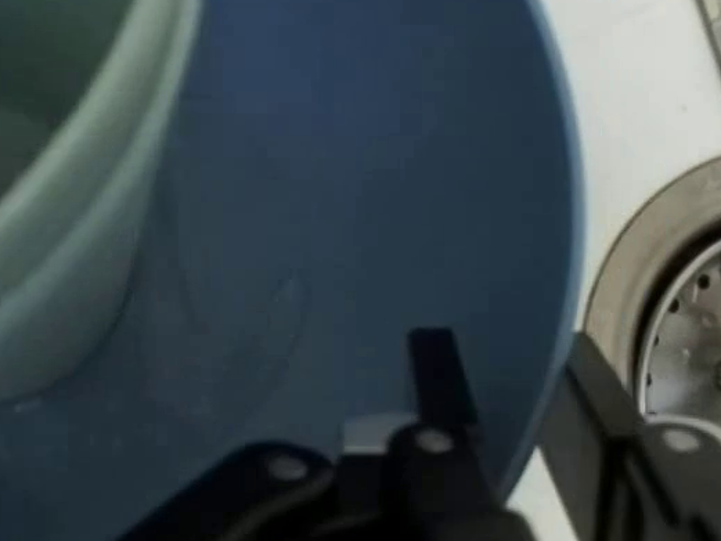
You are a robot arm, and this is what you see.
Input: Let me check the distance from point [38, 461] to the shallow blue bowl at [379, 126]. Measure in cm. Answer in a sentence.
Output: The distance from point [38, 461] to the shallow blue bowl at [379, 126] is 10.2 centimetres.
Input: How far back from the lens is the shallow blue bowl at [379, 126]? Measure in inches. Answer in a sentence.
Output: The z-distance from the camera to the shallow blue bowl at [379, 126] is 8.1 inches.
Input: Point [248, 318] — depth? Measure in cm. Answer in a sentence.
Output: The z-distance from the camera to point [248, 318] is 22.6 centimetres.
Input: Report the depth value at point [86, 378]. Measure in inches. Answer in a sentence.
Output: In this image, the depth of point [86, 378] is roughly 8.8 inches.
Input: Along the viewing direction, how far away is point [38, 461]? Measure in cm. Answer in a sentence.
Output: In camera coordinates, point [38, 461] has a depth of 21.6 centimetres.
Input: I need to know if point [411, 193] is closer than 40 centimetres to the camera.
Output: yes
